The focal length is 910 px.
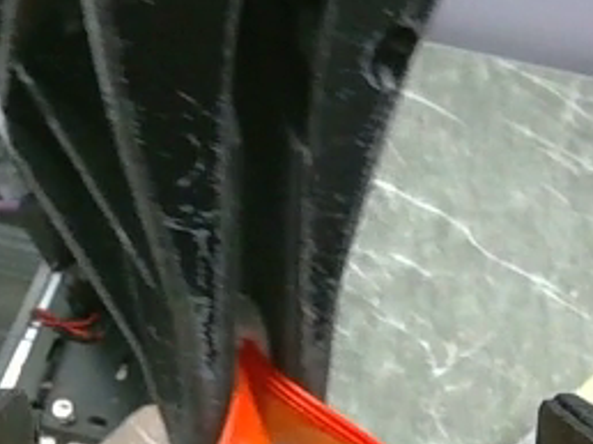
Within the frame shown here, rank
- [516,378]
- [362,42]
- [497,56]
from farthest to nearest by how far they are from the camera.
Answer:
[497,56] → [516,378] → [362,42]

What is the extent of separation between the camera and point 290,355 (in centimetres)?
14.4

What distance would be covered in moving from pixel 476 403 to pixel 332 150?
0.405m

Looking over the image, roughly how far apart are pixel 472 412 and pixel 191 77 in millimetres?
422

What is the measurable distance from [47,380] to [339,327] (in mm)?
168

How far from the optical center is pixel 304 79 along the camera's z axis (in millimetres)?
120

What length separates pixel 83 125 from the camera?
0.145m

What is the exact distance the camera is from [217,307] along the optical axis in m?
0.133

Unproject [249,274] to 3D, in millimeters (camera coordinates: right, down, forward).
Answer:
(-7, 9, 145)

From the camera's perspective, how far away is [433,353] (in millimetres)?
523

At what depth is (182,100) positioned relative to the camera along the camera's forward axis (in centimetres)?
11.6

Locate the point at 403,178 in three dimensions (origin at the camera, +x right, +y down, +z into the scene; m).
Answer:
(0.070, -0.028, 0.597)

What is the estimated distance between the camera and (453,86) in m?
0.646

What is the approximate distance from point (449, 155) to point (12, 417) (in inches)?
19.64

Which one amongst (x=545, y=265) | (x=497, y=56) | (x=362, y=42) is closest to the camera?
(x=362, y=42)

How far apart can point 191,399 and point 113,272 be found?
3.1 centimetres

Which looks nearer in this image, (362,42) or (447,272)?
(362,42)

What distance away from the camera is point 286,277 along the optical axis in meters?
0.138

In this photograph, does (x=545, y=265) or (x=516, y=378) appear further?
(x=545, y=265)

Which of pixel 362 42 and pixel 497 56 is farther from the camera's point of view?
pixel 497 56

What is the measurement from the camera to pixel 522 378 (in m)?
0.516

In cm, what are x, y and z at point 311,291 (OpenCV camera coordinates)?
(0.2, 1.1, 14.0)

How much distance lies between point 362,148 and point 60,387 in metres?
0.400
